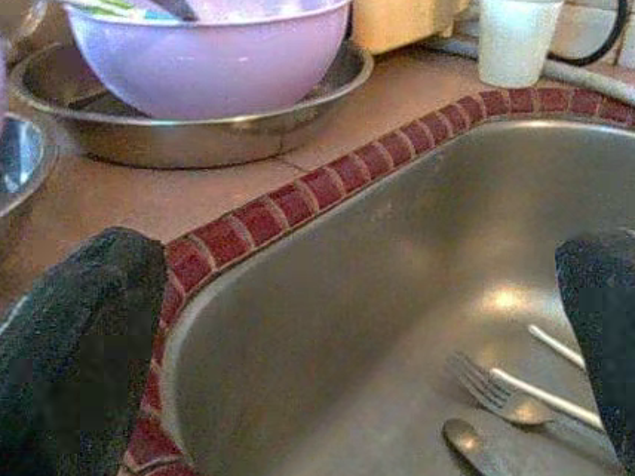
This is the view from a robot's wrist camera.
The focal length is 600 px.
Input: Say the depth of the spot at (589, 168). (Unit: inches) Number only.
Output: 14
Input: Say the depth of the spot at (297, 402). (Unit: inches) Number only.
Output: 11
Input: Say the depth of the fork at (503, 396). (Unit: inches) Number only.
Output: 14
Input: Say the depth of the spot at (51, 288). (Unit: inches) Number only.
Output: 3
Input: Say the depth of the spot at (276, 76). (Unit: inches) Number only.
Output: 10
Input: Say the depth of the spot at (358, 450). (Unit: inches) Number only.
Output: 12
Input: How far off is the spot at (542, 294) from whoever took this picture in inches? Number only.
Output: 16
